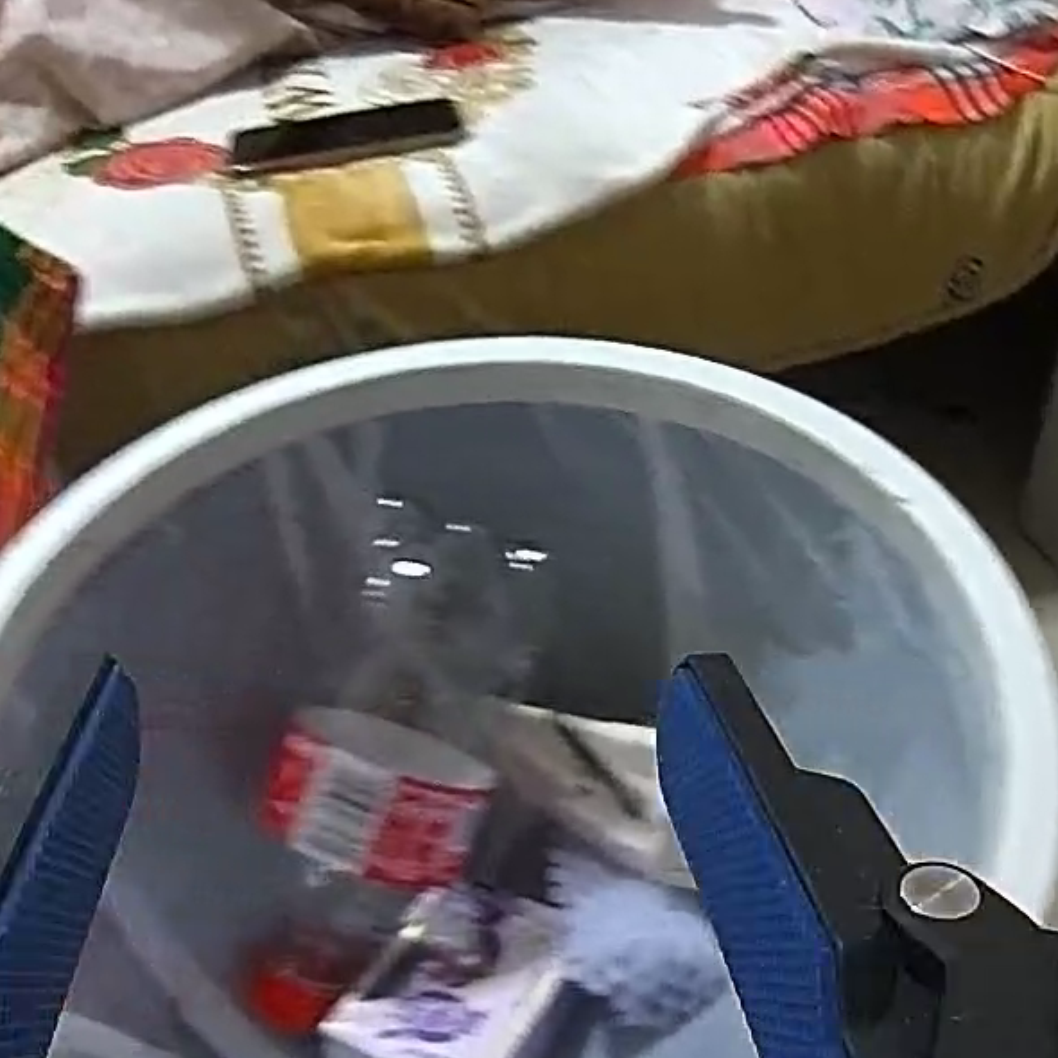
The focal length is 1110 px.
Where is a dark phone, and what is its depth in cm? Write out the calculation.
Pixel: (407, 126)
Edges: (231, 154), (463, 118)
Size in the image = √((463 - 231)² + (154 - 118)²) = 235 px
Real size ≈ 15.6 cm
Depth = focal length · real size / size in the image = 1110 · 15.6 / 235 = 73.7 cm
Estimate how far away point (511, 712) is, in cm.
28.8
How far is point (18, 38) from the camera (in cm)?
76.3
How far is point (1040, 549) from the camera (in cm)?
82.0
